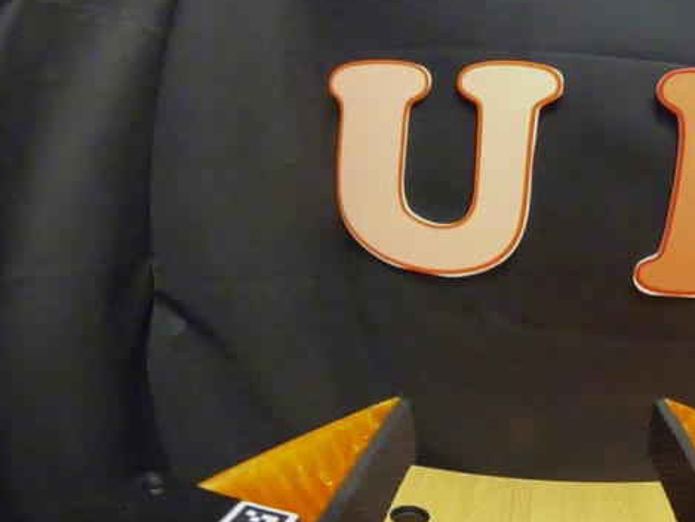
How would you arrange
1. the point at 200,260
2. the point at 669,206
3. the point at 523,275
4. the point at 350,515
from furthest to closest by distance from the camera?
the point at 200,260, the point at 523,275, the point at 669,206, the point at 350,515

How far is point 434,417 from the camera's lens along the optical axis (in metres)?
0.698

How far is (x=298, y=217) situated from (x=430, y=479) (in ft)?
1.669

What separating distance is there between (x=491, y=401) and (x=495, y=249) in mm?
259

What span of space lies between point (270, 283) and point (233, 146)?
0.775 feet

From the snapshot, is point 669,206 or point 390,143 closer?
point 669,206

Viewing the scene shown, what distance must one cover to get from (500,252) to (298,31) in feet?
1.578

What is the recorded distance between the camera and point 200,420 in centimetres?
75.1

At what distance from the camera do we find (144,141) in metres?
0.666

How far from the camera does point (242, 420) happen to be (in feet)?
2.487

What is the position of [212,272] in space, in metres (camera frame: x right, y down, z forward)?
(-0.214, 0.023, 0.721)

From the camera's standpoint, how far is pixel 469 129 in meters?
0.559

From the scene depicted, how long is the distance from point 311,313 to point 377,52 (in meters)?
0.443

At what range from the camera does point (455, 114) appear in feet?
1.851

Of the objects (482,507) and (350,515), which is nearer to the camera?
(350,515)

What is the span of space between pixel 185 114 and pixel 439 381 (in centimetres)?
58.8

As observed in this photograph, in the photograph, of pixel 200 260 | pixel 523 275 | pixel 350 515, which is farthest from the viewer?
pixel 200 260

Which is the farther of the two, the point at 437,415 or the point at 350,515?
the point at 437,415

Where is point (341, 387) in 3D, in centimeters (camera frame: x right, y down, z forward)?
(-2.2, 23.3, 76.2)

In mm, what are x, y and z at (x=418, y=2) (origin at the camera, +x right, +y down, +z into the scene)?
(68, -393, 553)

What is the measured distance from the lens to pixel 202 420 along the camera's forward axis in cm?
75.2

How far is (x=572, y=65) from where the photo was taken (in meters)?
0.472

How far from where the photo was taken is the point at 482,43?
20.59 inches
